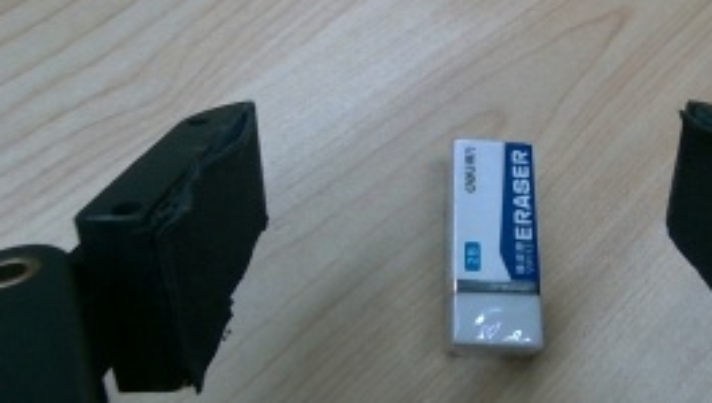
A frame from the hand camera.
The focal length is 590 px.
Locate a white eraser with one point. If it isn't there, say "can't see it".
(495, 245)
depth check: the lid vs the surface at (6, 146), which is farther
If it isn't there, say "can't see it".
can't see it
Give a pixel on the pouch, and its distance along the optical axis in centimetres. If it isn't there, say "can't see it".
can't see it
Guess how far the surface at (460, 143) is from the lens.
12.2 centimeters
